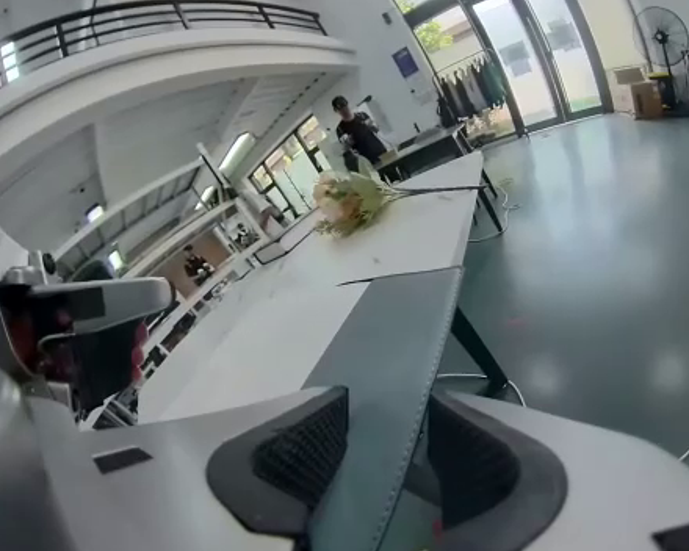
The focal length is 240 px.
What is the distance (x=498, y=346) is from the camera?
0.864 meters

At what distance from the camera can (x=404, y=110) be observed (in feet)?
11.382

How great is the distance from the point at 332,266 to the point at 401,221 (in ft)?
0.373

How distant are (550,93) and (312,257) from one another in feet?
15.002

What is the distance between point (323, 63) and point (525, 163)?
3.060 meters

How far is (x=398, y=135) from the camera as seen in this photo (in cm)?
379.7

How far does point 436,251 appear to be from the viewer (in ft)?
0.642

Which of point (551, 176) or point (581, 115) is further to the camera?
point (581, 115)

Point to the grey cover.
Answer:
(407,323)

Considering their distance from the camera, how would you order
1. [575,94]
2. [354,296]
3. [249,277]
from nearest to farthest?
[354,296], [249,277], [575,94]

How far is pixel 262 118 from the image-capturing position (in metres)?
4.127

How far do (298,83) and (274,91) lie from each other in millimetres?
518

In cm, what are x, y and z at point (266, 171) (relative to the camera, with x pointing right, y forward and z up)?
(-187.1, 531.9, 241.2)

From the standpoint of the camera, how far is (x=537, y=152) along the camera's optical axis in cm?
213.0

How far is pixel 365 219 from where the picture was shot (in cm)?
41.2

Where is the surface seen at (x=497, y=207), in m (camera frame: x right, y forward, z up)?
(1.291, 1.722, 0.595)

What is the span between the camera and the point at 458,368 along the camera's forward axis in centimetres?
90.4

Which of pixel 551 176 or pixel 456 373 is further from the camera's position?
pixel 551 176
